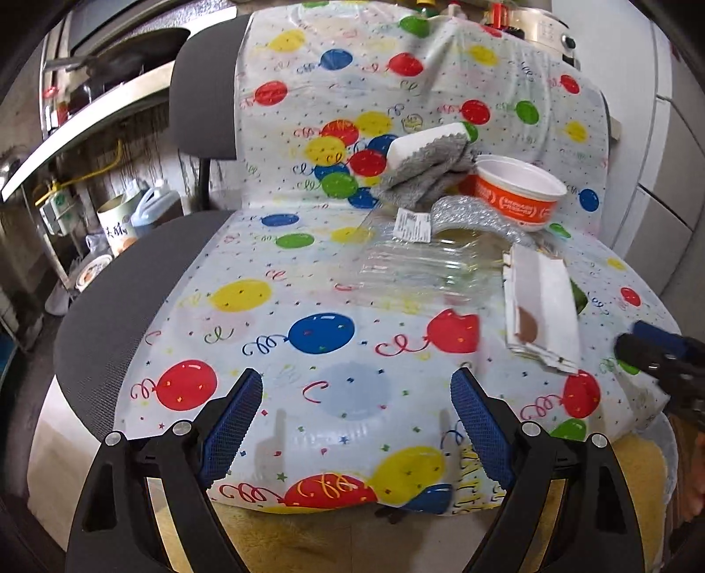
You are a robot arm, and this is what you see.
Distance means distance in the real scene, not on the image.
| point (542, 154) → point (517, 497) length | 0.493 m |
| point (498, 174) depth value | 0.350 m |
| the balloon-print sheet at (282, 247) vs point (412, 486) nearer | Point (412, 486) |
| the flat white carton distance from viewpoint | 0.187 m |
